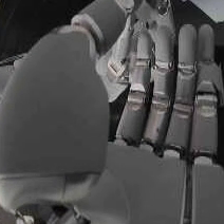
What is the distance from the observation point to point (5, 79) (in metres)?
0.37

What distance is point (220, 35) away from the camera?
0.35 m

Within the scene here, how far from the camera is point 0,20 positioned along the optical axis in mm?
999

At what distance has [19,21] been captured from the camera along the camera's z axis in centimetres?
101.8

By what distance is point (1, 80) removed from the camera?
0.36 m

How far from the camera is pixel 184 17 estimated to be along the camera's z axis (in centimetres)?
38.8
